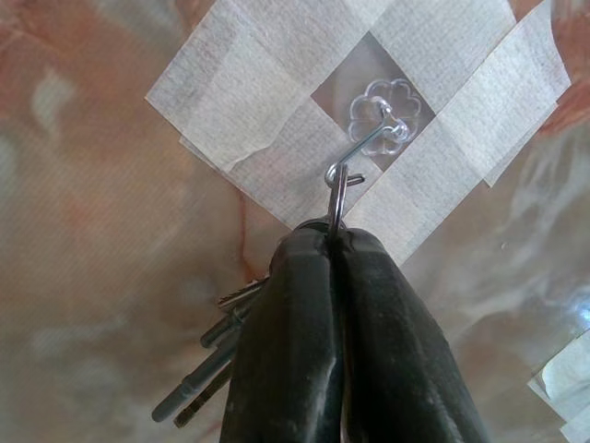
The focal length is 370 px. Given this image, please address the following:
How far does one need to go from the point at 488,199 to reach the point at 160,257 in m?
0.12

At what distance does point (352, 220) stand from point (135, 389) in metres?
0.09

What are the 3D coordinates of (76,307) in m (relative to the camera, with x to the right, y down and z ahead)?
(-0.065, 0.027, 0.111)

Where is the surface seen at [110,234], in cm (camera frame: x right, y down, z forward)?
(-5.3, 0.5, 10.7)

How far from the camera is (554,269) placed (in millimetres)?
161

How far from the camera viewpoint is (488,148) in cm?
13.4

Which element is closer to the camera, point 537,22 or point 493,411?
point 537,22

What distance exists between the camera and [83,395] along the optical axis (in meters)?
0.12

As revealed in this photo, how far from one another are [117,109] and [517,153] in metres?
0.14

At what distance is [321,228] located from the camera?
0.329ft

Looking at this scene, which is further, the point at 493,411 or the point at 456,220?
the point at 493,411

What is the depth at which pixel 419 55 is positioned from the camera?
114 millimetres

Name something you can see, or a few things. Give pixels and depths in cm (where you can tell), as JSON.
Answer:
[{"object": "keys", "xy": [208, 365], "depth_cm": 11.5}, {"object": "key ring", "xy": [336, 191]}]

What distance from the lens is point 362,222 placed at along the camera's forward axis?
5.23 inches

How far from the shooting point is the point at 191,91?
101 millimetres

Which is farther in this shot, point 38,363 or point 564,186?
point 564,186

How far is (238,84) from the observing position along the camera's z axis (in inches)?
4.08

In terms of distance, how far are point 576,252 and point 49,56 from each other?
20.4cm
